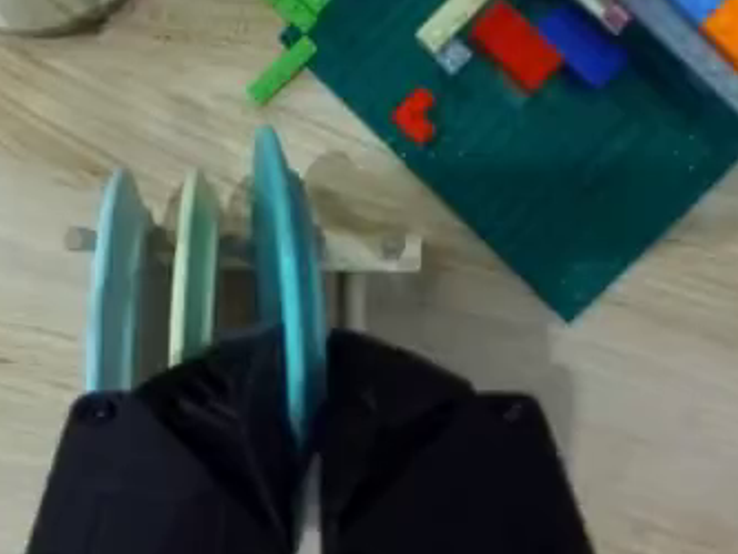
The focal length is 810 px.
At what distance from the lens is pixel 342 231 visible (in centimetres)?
31.9

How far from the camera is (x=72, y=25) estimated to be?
319 mm

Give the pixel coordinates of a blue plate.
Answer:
(278, 255)

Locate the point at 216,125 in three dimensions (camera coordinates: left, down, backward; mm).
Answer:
(62, -61, -323)

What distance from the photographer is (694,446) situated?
31.8 centimetres

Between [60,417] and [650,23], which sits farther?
[60,417]

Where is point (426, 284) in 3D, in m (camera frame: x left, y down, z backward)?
(-0.022, 0.003, -0.321)

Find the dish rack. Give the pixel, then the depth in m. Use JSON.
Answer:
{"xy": [362, 253], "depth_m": 0.300}

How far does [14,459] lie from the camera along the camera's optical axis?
318 millimetres

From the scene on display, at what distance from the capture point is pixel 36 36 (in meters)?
0.33

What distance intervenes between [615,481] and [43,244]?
0.24m

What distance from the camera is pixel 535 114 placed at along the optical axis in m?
0.32

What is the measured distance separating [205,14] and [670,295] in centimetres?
21.3

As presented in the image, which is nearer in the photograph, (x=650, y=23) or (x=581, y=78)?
(x=650, y=23)

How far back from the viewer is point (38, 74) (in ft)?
1.06

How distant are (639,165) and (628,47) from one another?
0.04 m

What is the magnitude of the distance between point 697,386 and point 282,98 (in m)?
0.20

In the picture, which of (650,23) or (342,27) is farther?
(342,27)

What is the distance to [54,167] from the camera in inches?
12.70

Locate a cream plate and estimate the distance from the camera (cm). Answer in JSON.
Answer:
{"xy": [191, 255], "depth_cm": 21.4}
